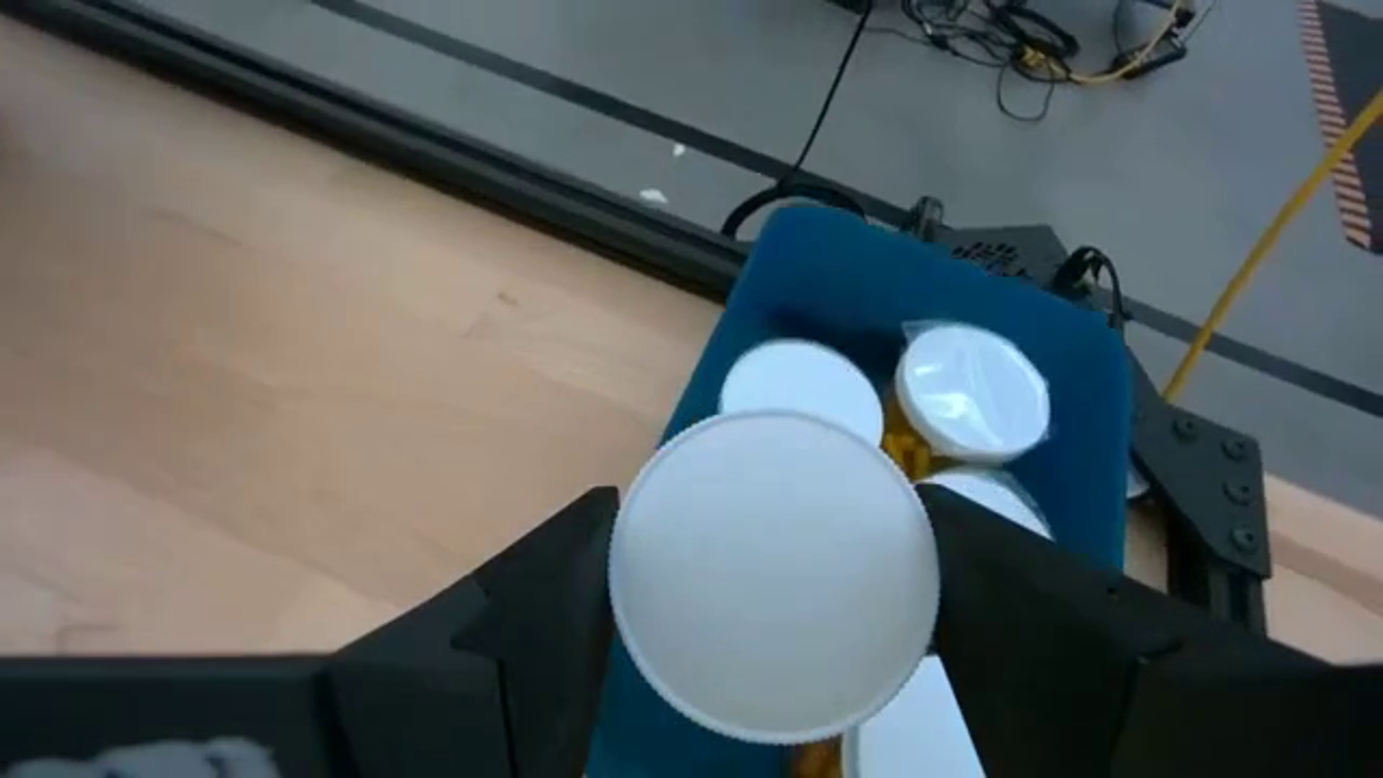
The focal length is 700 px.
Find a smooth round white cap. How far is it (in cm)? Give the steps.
Pixel: (789, 377)
Edge pixels: (730, 368), (880, 401)
Size in pixels = sqrt((880 - 730)^2 + (401 - 368)^2) = 154 px
Real size: about 4.2 cm
Distance = focal length * real size / size in pixels = 700 * 4.2 / 154 = 19.1 cm
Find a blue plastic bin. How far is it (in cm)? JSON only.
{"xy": [843, 279], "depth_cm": 23.0}
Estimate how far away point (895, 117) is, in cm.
182.6
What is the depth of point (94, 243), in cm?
25.9
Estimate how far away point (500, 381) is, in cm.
25.6
